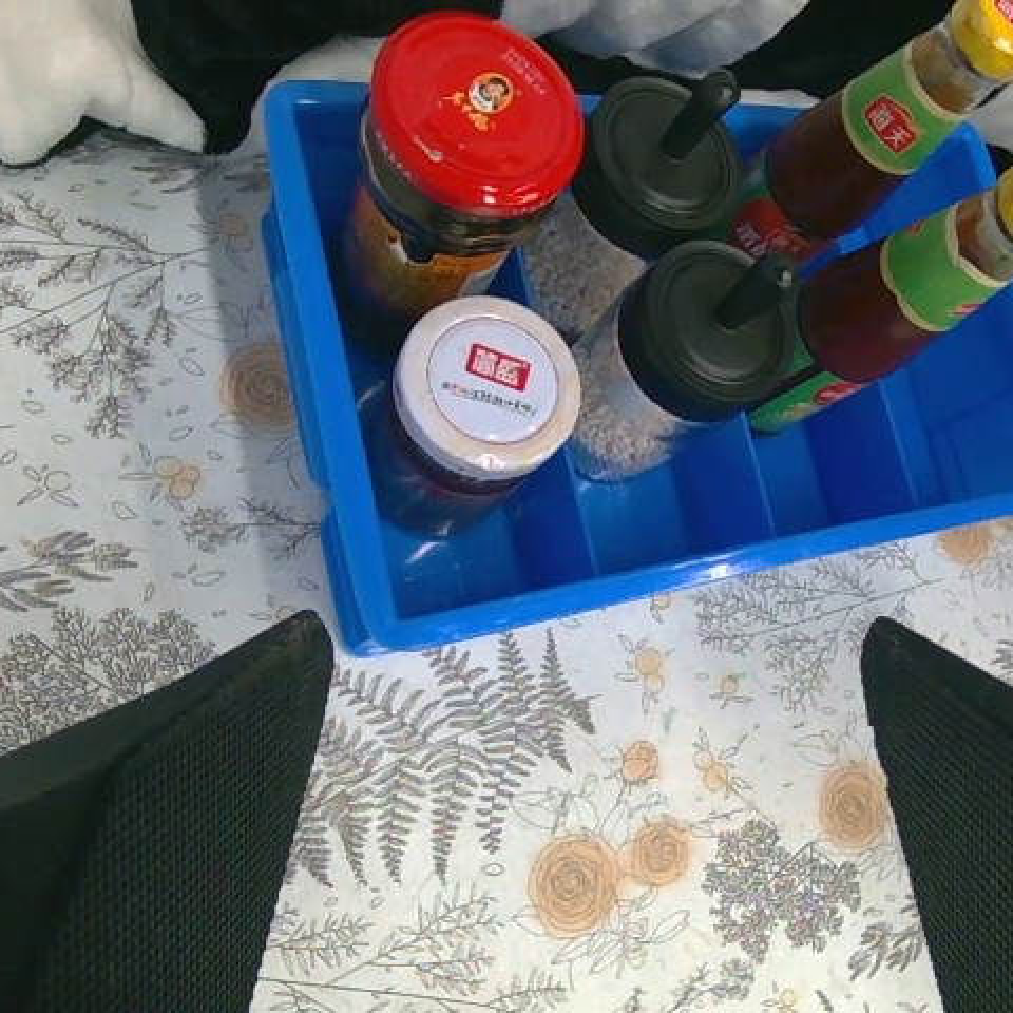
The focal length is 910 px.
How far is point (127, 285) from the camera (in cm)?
35.2
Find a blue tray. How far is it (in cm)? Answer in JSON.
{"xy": [946, 452], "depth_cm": 49.4}
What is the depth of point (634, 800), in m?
0.393
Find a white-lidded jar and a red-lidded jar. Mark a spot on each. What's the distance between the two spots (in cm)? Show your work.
White-lidded jar: at (473, 423), depth ≈ 29.0 cm
Red-lidded jar: at (473, 117), depth ≈ 26.7 cm
Gap across the image ≈ 8.8 cm
Depth gap = 29.0 - 26.7 = 2.3 cm
Distance = sqrt(gap across the image^2 + depth gap^2) = sqrt(8.8^2 + 2.3^2) = 9.1 cm
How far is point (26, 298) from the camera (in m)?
0.336
